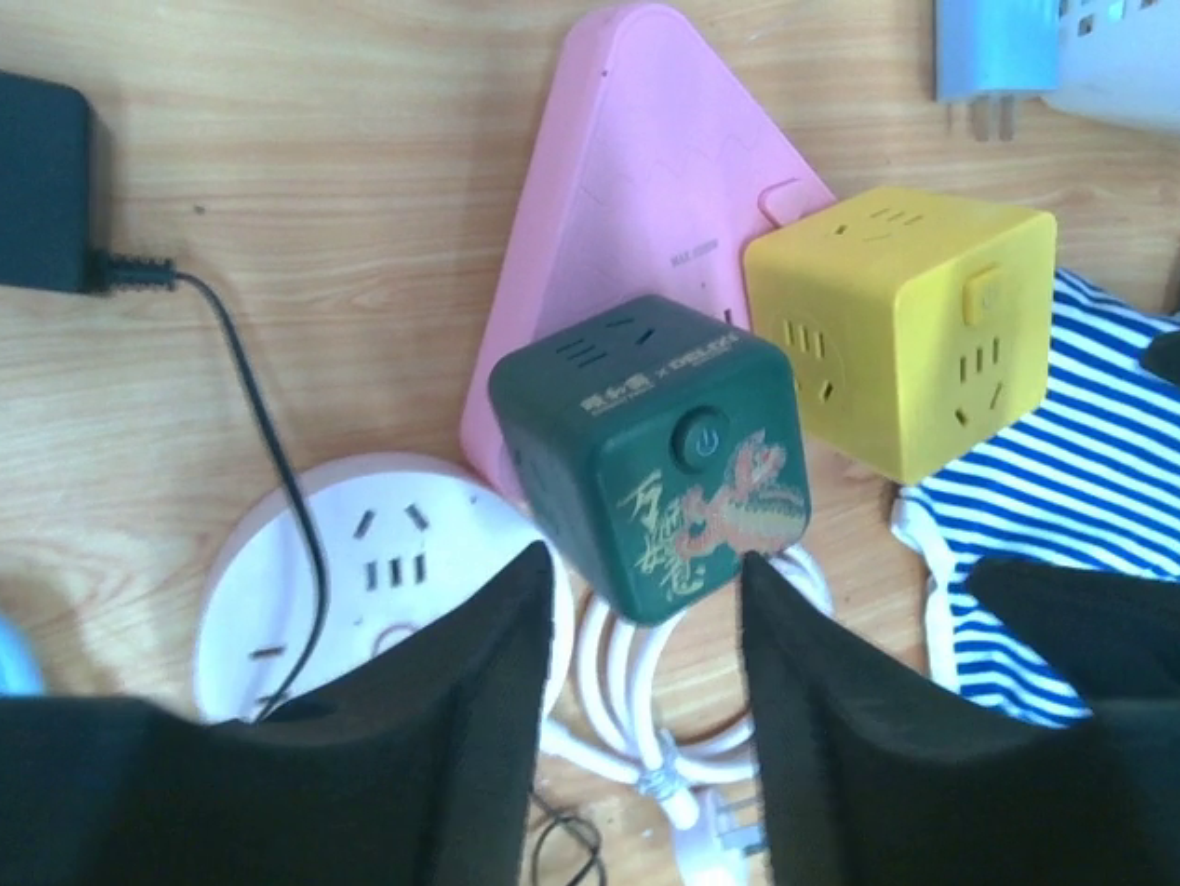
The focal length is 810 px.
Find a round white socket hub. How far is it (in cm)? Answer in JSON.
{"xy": [419, 531], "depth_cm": 21.5}
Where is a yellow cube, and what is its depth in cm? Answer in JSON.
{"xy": [901, 280], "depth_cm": 18.7}
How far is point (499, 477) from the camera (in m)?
0.220
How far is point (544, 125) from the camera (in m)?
0.214
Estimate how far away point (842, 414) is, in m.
0.220
